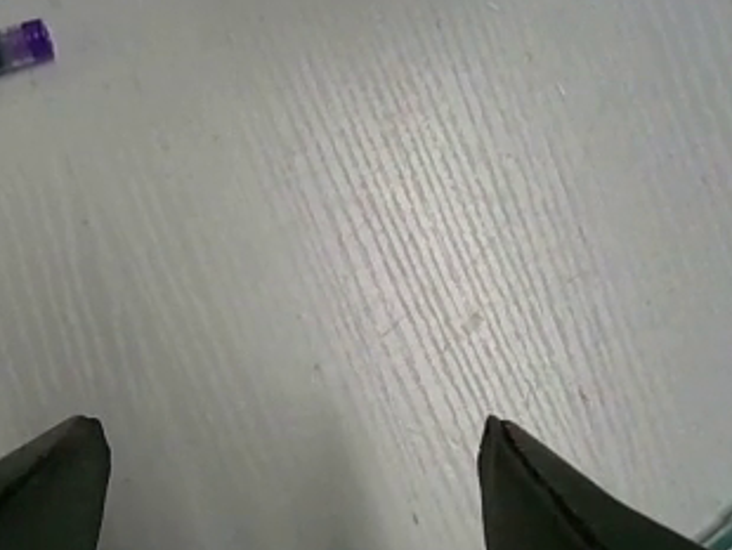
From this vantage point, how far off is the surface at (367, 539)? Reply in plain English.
It's about 22.6 cm away.
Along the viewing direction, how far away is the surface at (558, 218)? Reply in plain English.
Somewhere near 24.0 cm.
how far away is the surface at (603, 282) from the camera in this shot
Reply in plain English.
Maybe 23.9 cm.
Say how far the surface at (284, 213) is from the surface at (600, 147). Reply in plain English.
Just about 8.3 cm.
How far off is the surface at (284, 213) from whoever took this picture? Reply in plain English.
Somewhere near 23.5 cm.
